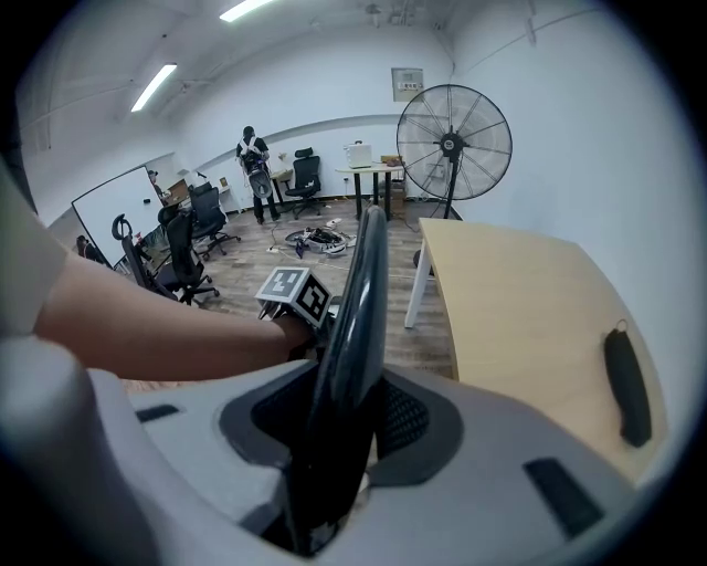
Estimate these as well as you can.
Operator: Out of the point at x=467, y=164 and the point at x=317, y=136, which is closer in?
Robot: the point at x=467, y=164
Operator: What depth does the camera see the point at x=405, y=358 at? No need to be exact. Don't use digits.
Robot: ninety-nine centimetres
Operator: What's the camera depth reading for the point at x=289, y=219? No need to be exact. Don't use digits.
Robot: two hundred eighty-three centimetres
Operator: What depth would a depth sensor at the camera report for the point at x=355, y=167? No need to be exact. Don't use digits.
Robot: one hundred seventy-eight centimetres
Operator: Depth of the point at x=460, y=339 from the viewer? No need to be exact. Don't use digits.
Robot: twenty-eight centimetres
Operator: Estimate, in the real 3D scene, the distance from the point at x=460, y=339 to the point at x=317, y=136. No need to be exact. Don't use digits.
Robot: three hundred sixty centimetres
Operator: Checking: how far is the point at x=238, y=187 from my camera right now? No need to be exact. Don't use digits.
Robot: three hundred thirty-one centimetres
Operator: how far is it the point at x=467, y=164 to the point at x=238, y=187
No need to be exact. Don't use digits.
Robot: four hundred forty-six centimetres
